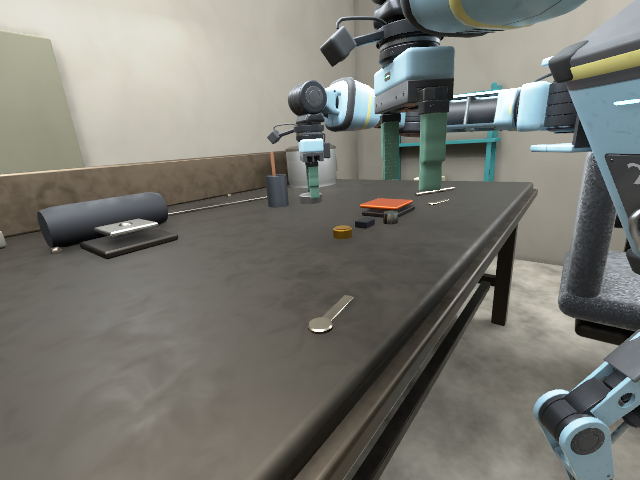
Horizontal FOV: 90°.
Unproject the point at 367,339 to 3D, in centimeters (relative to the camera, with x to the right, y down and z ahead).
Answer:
(6.2, 13.0, 41.6)

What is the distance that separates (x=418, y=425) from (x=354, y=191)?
1070 millimetres

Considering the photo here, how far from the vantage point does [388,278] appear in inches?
23.39

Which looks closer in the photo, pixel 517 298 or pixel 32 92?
pixel 32 92

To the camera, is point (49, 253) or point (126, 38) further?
point (126, 38)

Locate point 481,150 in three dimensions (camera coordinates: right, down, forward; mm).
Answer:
(1308, -725, 2583)

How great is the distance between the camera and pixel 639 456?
1017mm

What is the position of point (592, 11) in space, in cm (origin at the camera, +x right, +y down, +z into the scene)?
(170.8, -143.2, 199.9)

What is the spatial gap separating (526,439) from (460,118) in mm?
1101

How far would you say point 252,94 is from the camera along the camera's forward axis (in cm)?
216.2

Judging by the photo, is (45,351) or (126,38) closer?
(45,351)

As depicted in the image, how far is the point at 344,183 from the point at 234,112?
33.59 inches

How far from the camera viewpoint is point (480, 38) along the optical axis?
2390 millimetres

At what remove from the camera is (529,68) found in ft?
7.419

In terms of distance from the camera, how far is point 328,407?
0.318 meters

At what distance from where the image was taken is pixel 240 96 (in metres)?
2.089

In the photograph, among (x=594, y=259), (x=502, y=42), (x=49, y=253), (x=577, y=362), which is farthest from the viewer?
(x=502, y=42)

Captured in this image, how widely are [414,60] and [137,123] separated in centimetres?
173.3

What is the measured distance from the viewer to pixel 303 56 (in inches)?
98.16

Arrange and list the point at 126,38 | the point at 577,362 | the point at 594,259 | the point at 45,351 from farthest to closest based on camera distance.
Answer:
the point at 126,38, the point at 577,362, the point at 594,259, the point at 45,351

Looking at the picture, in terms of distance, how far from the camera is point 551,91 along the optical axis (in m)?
0.609

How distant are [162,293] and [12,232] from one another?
98.7 centimetres

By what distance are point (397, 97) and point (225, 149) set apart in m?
1.907
